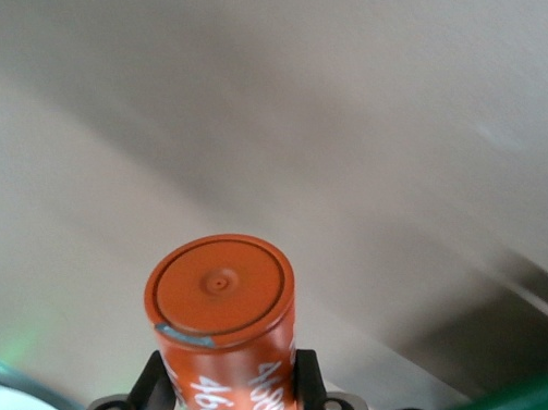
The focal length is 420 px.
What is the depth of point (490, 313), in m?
0.263
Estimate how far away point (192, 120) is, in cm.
23.3
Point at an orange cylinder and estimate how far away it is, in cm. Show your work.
Pixel: (220, 293)
Endpoints: (161, 353), (294, 351)
Size in the image = sqrt((294 - 161)**2 + (353 - 351)**2) = 133 px
True size ~ 3.9 cm
Depth = focal length * true size / size in the image = 420 * 3.9 / 133 = 12.3 cm
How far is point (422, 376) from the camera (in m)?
0.316
